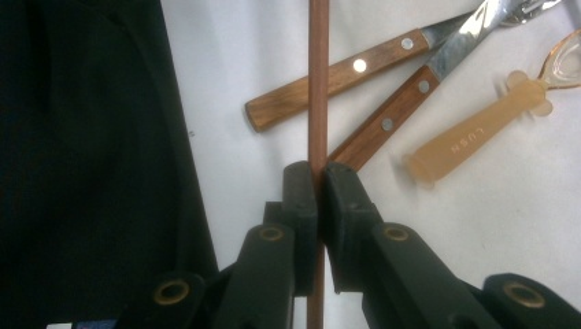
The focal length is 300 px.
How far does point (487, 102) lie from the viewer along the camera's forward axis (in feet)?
0.523

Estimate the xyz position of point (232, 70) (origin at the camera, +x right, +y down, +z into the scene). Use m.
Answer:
(-0.031, -0.051, 0.162)

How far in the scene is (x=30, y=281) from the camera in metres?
0.161

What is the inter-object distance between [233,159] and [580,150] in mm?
181

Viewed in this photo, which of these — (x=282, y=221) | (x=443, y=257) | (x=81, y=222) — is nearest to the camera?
(x=282, y=221)

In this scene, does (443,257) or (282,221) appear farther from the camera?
(443,257)

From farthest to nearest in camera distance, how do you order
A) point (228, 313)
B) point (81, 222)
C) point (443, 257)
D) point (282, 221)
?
point (81, 222) > point (443, 257) > point (282, 221) > point (228, 313)

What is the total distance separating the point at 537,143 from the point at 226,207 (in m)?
0.166

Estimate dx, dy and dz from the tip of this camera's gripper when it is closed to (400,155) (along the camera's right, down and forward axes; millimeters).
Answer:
(49, -11, 43)

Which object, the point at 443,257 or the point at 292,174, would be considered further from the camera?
the point at 443,257

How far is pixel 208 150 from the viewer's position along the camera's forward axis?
0.155m

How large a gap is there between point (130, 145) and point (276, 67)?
10.7 centimetres

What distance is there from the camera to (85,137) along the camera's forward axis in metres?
0.176

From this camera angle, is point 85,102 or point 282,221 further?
point 85,102

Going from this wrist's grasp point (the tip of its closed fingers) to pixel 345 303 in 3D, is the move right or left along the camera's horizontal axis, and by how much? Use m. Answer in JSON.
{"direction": "right", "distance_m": 0.018}

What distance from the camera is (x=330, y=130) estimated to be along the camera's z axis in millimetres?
156

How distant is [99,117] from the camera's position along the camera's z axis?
0.605ft

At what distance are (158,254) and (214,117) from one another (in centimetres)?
9.7

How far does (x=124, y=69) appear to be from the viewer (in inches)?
8.03

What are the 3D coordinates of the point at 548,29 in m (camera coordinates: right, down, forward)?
(0.144, -0.075, 0.165)

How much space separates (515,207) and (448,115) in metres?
0.058

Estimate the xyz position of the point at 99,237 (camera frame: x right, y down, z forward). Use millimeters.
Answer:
(-115, 44, 178)

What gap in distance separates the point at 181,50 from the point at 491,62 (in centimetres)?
17.1

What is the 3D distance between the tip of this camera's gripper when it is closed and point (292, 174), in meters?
0.024

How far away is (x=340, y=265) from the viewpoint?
0.072 metres

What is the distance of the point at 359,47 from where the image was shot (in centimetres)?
16.4

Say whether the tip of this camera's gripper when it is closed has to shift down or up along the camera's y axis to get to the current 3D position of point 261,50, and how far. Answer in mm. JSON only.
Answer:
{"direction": "up", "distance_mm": 69}
